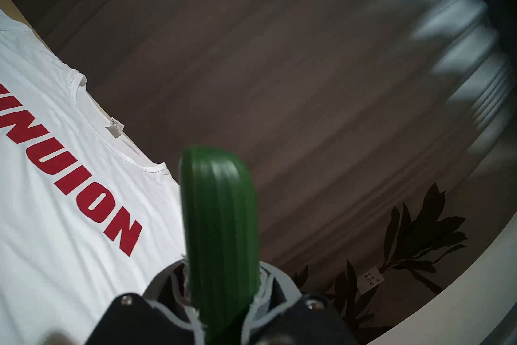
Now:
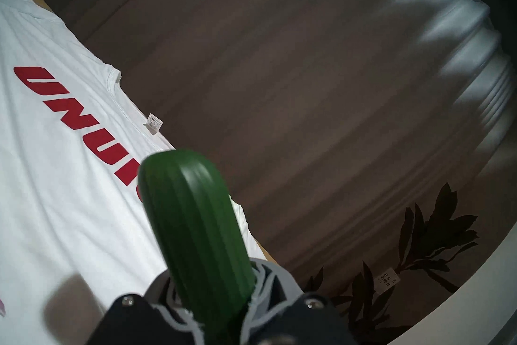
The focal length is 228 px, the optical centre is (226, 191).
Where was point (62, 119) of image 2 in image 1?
[8, 133]
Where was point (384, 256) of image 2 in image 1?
[370, 254]
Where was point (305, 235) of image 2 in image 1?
[291, 232]
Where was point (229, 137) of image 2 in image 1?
[214, 134]
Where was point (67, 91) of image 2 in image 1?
[19, 104]
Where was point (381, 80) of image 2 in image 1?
[370, 78]
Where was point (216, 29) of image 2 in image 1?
[200, 24]
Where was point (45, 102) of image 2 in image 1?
out of view
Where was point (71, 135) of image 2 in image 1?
[13, 150]
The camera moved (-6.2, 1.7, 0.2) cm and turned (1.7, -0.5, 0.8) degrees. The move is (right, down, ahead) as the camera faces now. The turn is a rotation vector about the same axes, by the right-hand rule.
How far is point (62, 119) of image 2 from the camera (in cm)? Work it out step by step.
Same point in image 1: (8, 133)
Lens distortion: too large to triangulate
Depth by eye ≈ 18.3 cm
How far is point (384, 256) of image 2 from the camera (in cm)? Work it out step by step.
Same point in image 1: (370, 254)
Lens distortion: too large to triangulate
Depth by eye ≈ 128.9 cm
